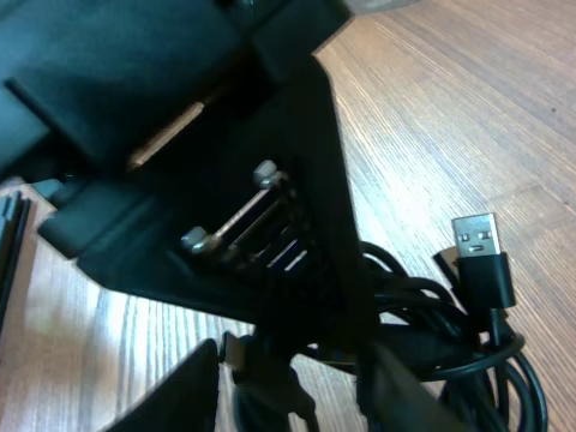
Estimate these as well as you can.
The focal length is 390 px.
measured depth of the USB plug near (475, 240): 11.4 cm.
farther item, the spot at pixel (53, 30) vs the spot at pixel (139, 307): The spot at pixel (139, 307).
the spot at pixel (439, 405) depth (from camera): 6.2 cm.
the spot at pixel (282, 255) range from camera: 10.0 cm.
